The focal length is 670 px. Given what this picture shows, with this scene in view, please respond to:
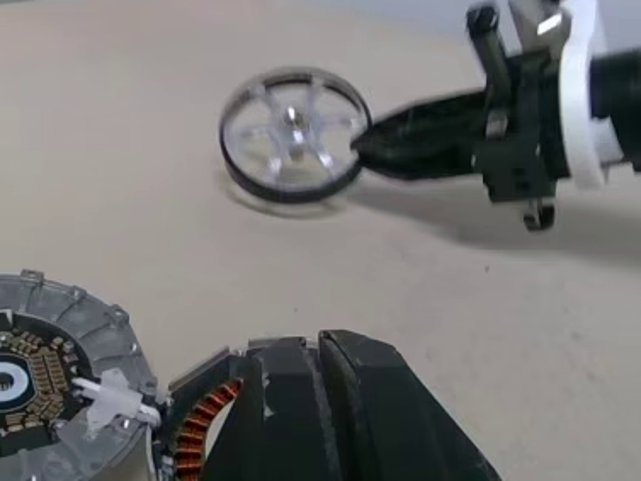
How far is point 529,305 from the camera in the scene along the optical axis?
0.313m

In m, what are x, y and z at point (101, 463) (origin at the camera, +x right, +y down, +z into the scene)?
(-0.053, 0.054, 0.156)

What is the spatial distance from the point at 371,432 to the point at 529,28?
0.268 metres

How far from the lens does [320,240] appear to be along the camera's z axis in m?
0.335

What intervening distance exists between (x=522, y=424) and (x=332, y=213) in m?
0.154

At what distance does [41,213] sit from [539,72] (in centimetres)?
23.5

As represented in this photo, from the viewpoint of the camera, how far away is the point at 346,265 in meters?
0.319

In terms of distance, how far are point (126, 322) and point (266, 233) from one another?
0.463 feet

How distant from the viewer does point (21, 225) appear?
0.310m

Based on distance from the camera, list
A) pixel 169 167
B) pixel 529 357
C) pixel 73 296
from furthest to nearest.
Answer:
pixel 169 167 → pixel 529 357 → pixel 73 296

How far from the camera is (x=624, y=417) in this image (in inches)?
10.23

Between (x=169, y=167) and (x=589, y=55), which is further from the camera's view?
(x=169, y=167)

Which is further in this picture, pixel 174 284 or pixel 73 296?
pixel 174 284

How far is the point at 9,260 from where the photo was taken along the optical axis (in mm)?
285

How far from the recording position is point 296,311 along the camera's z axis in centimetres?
28.4

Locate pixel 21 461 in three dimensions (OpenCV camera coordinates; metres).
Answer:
(-0.072, 0.054, 0.153)

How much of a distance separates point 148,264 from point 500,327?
0.155 meters

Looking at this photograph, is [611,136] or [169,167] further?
[169,167]

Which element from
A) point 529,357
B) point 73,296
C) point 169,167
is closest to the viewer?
point 73,296

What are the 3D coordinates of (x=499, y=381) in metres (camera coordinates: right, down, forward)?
(0.068, 0.054, 0.265)

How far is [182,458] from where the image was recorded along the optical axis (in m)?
0.172

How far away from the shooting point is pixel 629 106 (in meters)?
0.283

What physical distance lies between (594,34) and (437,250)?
0.377 feet
